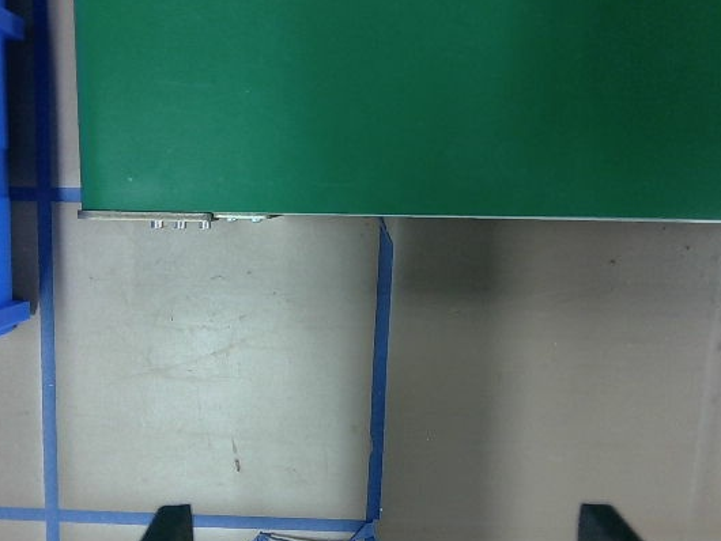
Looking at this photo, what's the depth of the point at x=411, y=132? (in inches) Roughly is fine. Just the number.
14
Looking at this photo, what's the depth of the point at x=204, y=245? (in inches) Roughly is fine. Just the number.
17
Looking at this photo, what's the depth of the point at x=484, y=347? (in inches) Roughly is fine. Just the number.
18
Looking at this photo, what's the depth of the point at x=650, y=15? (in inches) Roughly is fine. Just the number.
14
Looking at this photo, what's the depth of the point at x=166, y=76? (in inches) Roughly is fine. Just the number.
14
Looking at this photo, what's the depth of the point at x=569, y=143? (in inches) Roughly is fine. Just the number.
15
